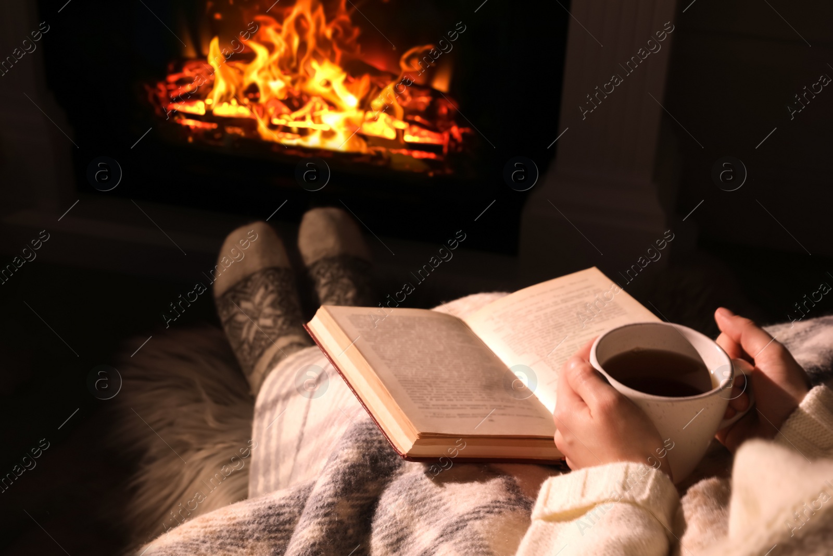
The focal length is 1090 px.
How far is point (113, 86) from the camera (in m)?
1.656
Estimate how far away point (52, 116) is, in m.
1.698
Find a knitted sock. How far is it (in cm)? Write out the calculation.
Position in the image: (257, 300)
Edges: (249, 225), (256, 395)
Span in the image = sqrt((256 - 249)**2 + (395 - 225)**2) = 170 px
Real span ~ 20.5 cm
Depth = focal length * real span / span in the image = 1090 * 20.5 / 170 = 131.4 cm
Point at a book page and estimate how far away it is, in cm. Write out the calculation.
Position in the image: (441, 372)
Edges: (328, 306), (550, 436)
Span in the image = sqrt((550 - 328)**2 + (436 - 306)**2) = 257 px
Real span ~ 20.0 cm
Depth = focal length * real span / span in the image = 1090 * 20.0 / 257 = 84.8 cm
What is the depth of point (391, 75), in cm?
154.4
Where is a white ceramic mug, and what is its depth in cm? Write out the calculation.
Position in the image: (677, 410)
Edges: (633, 323), (710, 442)
Span in the image = sqrt((710 - 633)**2 + (442 - 323)**2) = 142 px
Real span ~ 9.8 cm
Depth = focal length * real span / span in the image = 1090 * 9.8 / 142 = 75.2 cm
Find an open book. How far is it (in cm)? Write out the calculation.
Position in the image: (471, 367)
Edges: (352, 389), (656, 319)
Span in the image = sqrt((656 - 352)**2 + (389 - 319)**2) = 312 px
Real span ~ 24.9 cm
Depth = focal length * real span / span in the image = 1090 * 24.9 / 312 = 87.0 cm
